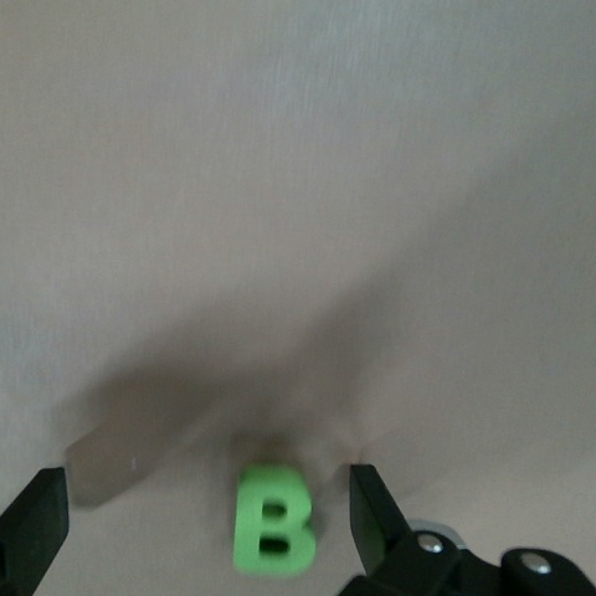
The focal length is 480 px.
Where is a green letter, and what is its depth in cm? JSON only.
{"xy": [275, 537], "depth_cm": 15.1}
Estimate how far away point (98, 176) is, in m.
0.137
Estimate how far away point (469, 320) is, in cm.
14.0
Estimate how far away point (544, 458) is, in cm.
14.7
